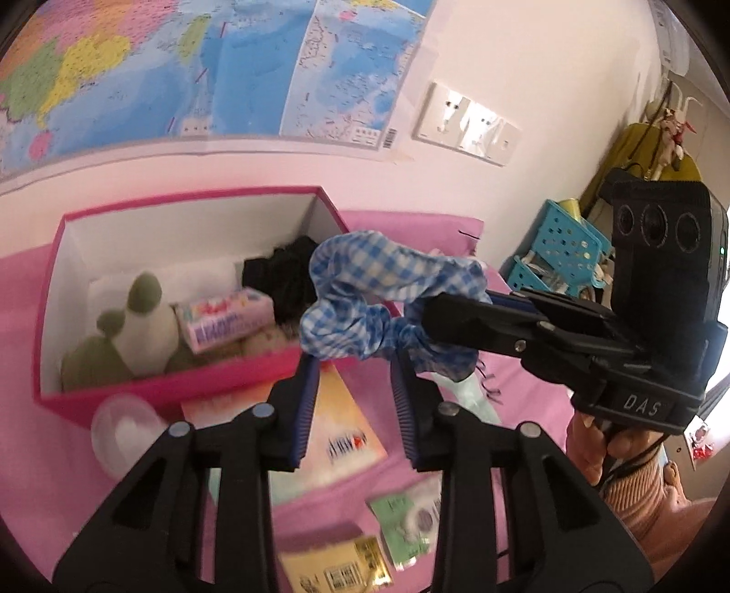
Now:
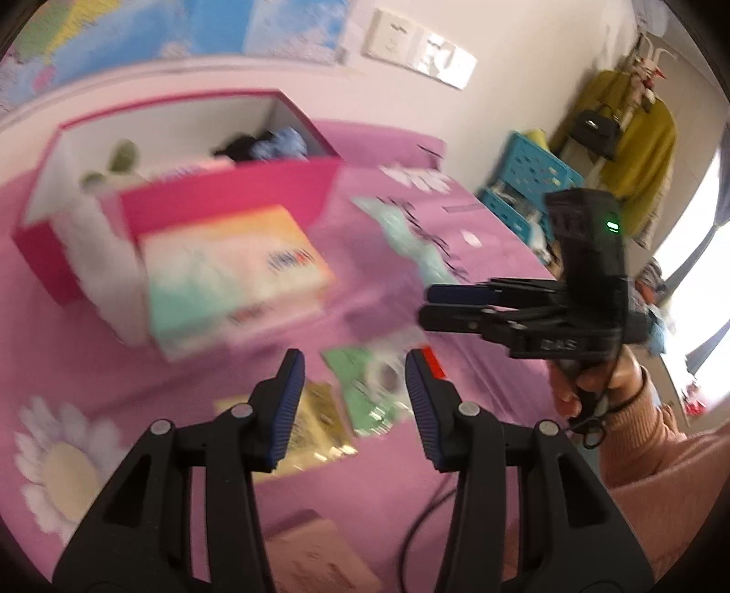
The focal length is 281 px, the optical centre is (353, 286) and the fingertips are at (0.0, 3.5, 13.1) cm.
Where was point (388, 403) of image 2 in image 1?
[421, 541]
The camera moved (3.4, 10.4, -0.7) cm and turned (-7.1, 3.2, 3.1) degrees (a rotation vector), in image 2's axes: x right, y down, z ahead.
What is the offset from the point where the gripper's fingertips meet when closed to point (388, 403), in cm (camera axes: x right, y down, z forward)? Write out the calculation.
In image 1: (421, 541)
Lens distortion: too large to triangulate
Depth ≈ 19.1 cm
Right of the camera ≈ 2.5 cm
Down from the camera ≈ 8.6 cm
Offset = (right, down, depth) - fingertips = (2.5, 8.6, 19.1) - (0.0, 3.5, 13.1) = (2.5, 5.1, 6.0) cm
Between the fingers? no
